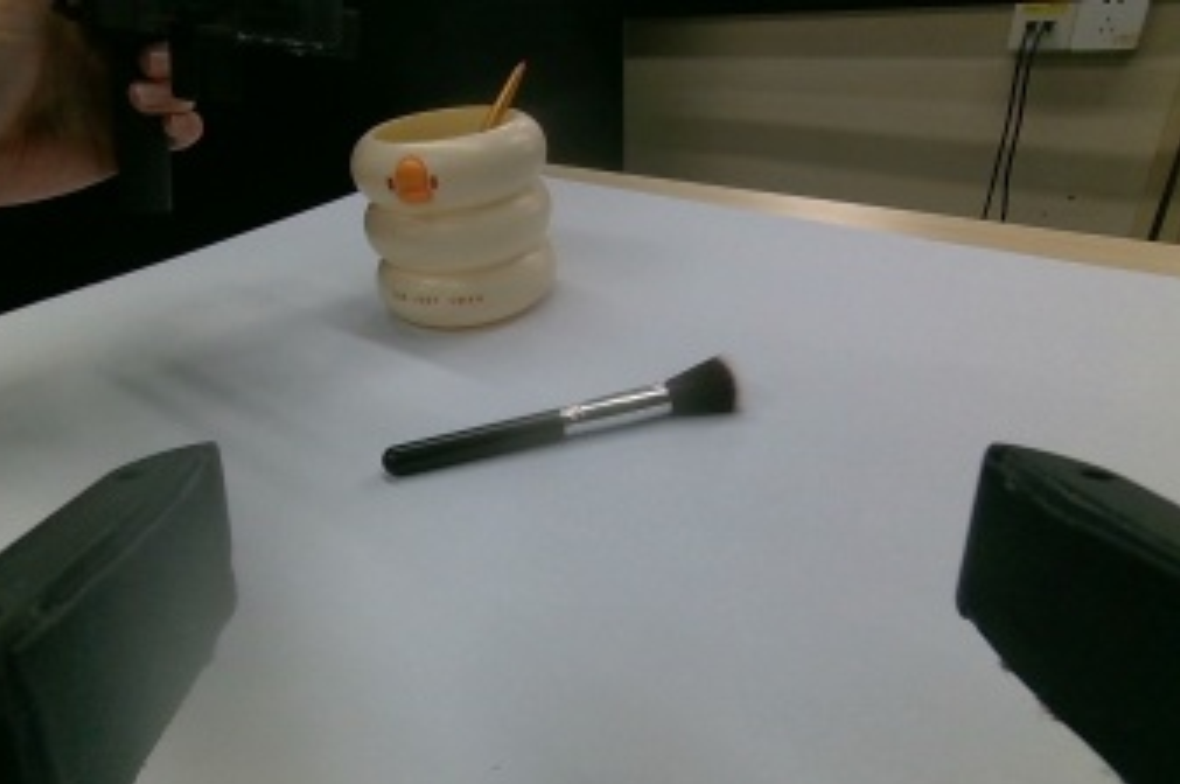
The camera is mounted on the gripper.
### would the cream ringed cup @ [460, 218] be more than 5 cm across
Yes

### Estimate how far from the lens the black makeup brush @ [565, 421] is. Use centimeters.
31.1 cm

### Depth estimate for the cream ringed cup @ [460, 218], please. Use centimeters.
37.6 cm

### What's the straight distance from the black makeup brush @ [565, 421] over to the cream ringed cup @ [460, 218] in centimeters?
12.9 cm

